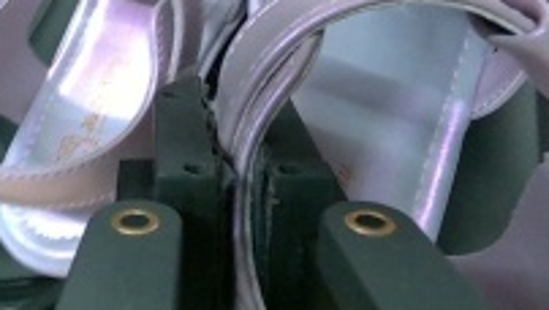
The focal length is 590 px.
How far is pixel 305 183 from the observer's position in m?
0.081

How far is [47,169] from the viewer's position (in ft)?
0.421

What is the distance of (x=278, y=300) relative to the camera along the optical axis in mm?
84

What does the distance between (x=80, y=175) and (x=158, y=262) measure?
0.201ft

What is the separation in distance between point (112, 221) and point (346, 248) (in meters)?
0.027

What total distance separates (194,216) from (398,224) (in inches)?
1.01

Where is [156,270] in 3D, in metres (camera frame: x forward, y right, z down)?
(0.063, -0.013, 0.012)

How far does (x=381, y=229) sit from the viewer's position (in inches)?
2.89

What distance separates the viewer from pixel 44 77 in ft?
0.618

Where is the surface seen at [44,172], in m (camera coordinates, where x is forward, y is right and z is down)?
(0.128, -0.052, 0.004)

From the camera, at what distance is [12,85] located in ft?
0.565

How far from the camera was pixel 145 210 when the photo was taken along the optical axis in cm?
7.2

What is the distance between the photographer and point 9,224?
6.51 inches

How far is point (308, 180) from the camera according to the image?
8.1 cm

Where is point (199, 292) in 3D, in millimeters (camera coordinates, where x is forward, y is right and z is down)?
(82, -11, 19)

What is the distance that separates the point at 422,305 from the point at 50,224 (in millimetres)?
127
